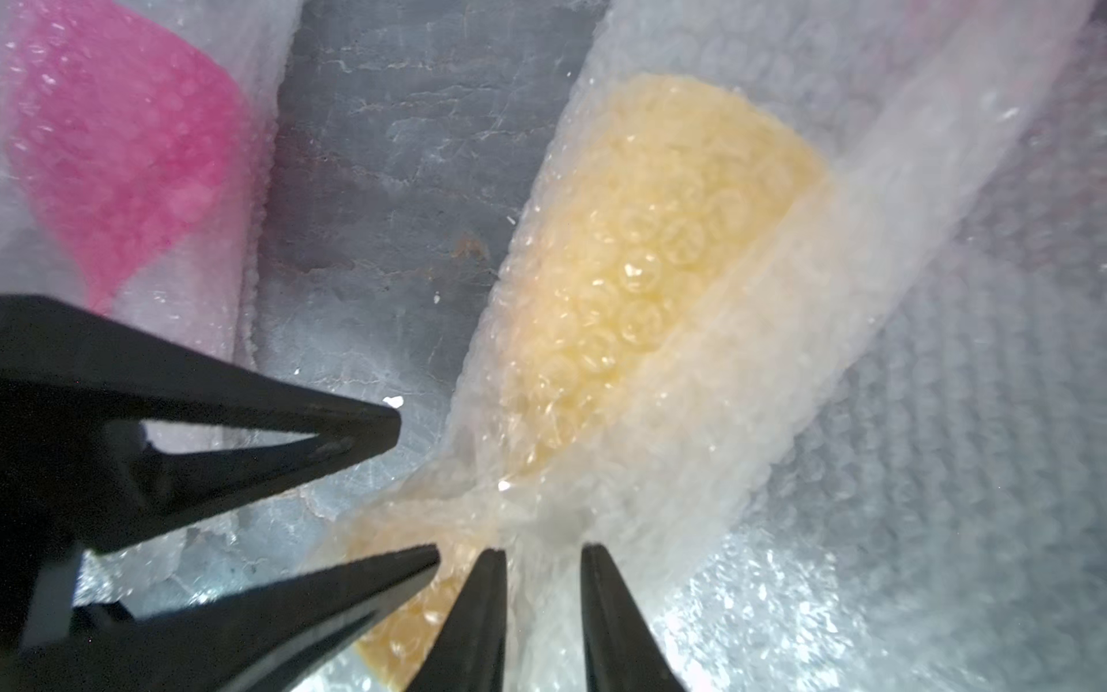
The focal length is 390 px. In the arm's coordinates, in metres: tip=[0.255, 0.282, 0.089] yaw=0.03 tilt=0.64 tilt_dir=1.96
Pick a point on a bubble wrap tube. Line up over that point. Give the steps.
Bubble wrap tube: at (140, 85)
Going straight down, the gripper lands at: (590, 495)
Error right in the image ≈ -0.192 m
Error up in the image ≈ 0.167 m
Image right, in the arm's axes = (cos(yaw), sin(yaw)) = (cos(0.03), sin(0.03)) = (1.000, 0.030)
Image up, in the arm's axes = (-sin(yaw), cos(yaw)) = (-0.030, 1.000)
Move = error right * image right + error up * image up = -0.192 * (1.000, 0.030) + 0.167 * (-0.030, 1.000) = (-0.197, 0.161) m
Goal = tip + move = (0.255, 0.282) + (-0.197, 0.161) = (0.058, 0.443) m
Distance to move = sqrt((-0.197)^2 + 0.161^2) = 0.254 m
Lined up before moving (within 0.02 m)? 0.254 >= 0.02, so no
